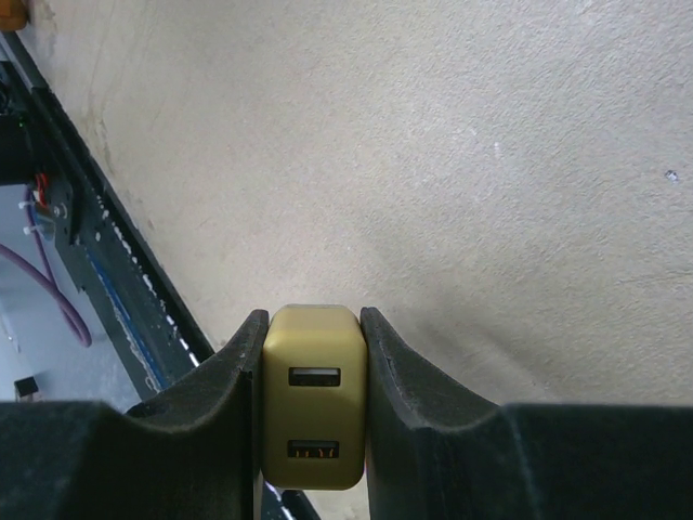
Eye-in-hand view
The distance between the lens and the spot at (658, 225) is 5 inches.
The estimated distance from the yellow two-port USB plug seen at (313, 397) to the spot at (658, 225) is 4 inches.
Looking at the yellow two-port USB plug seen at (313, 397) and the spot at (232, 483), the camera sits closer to the spot at (232, 483).
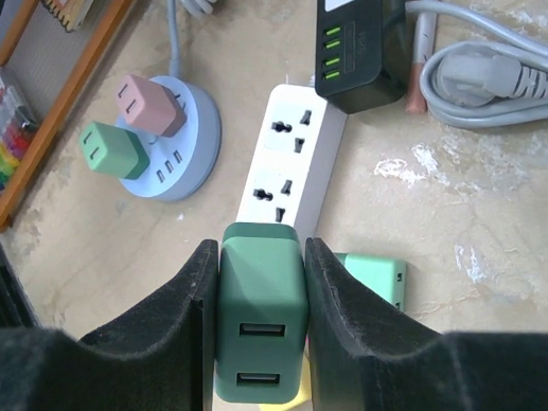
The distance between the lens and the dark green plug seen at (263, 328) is 5 inches.
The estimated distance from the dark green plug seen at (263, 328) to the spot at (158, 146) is 12 inches.
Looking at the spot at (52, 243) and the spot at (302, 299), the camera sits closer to the spot at (302, 299).
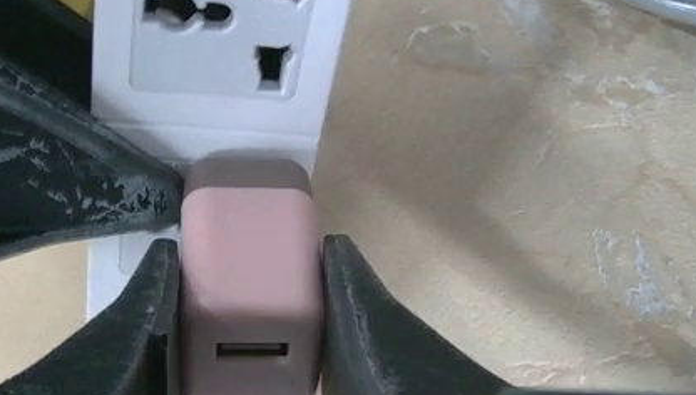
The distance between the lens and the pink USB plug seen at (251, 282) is 5 inches.
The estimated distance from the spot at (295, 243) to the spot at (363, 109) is 4 inches.
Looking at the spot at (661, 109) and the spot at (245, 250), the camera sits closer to the spot at (245, 250).
